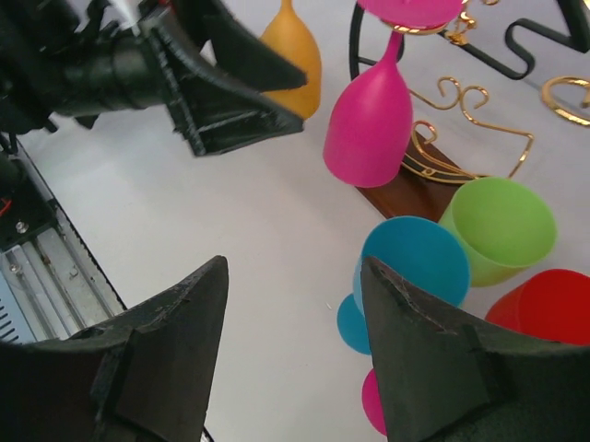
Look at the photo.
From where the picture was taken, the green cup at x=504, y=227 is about thirteen inches away.
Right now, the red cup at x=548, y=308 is nine inches from the gripper tips.
